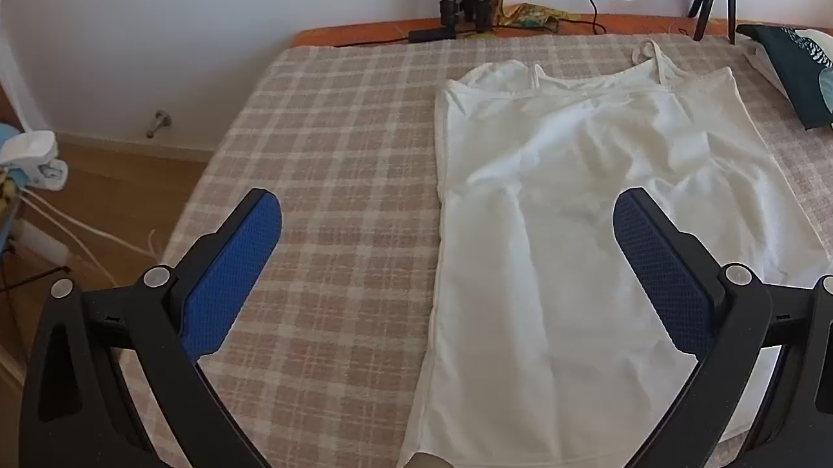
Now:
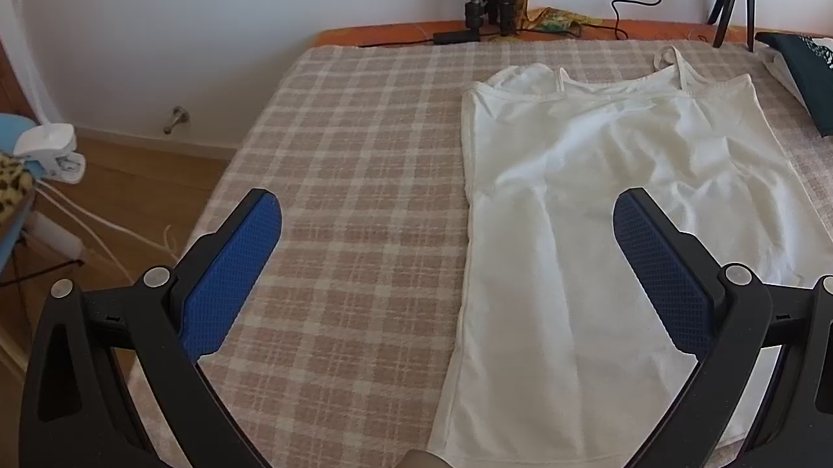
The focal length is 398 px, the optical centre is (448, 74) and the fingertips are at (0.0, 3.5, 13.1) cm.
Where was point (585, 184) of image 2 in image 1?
[560, 181]
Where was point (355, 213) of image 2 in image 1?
[328, 215]
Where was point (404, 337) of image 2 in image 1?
[377, 339]
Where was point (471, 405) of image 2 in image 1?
[443, 407]
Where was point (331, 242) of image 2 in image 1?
[304, 244]
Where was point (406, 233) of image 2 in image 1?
[378, 234]
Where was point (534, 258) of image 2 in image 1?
[507, 258]
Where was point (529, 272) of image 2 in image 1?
[501, 272]
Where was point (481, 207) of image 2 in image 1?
[453, 207]
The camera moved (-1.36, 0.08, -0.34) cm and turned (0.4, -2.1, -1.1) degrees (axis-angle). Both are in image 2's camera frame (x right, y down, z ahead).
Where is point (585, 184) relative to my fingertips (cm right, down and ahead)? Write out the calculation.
In image 1: (560, 181)
Lens distortion: too large to triangulate
Depth ~ 33.0 cm
Right of the camera ~ 12.3 cm
Down from the camera ~ 9.7 cm
Offset = (right, down, depth) - fingertips = (12.3, 9.7, 33.0) - (0.0, 3.5, 13.1) = (12.3, 6.2, 19.9) cm
Between the fingers? no
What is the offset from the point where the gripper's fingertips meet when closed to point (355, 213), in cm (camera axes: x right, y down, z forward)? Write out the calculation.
In image 1: (328, 215)
Lens distortion: too large to triangulate
Depth ~ 32.8 cm
Right of the camera ~ -8.1 cm
Down from the camera ~ 12.2 cm
Offset = (right, down, depth) - fingertips = (-8.1, 12.2, 32.8) - (0.0, 3.5, 13.1) = (-8.1, 8.7, 19.7) cm
Between the fingers? no
